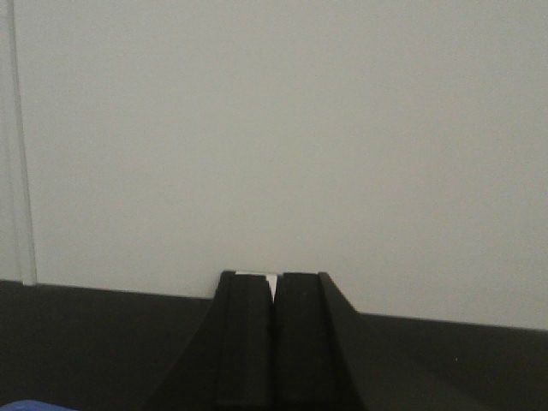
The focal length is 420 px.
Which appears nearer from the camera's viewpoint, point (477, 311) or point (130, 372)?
point (130, 372)

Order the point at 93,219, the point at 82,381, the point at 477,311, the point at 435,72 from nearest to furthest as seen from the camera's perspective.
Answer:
the point at 82,381 < the point at 435,72 < the point at 477,311 < the point at 93,219

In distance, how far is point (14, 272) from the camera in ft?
3.042

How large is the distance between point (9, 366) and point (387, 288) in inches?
25.79

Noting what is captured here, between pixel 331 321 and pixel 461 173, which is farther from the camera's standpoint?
pixel 461 173

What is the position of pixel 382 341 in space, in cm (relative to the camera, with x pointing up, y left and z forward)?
(-3.0, -2.1, 8.5)

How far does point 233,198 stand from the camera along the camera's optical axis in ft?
2.726

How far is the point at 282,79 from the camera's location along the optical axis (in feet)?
2.538

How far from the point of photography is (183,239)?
86.3 centimetres

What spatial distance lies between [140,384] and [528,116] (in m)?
0.762

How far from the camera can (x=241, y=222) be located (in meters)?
0.839

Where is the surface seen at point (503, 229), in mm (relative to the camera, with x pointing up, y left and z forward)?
(-66, -413, 774)

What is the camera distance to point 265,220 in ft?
2.728

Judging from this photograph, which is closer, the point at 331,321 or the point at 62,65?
the point at 331,321

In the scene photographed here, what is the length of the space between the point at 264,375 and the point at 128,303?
83.1 centimetres

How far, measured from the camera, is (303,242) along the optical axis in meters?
0.831

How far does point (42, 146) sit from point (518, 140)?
90.2 centimetres

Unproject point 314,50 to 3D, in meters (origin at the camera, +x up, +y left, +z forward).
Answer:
(0.255, -0.071, 0.757)

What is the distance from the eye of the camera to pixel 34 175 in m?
0.875

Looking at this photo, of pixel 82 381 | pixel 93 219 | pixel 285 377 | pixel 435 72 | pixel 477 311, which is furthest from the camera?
pixel 93 219

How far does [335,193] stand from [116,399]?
48.9 centimetres

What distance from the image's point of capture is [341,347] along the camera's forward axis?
8.0 cm
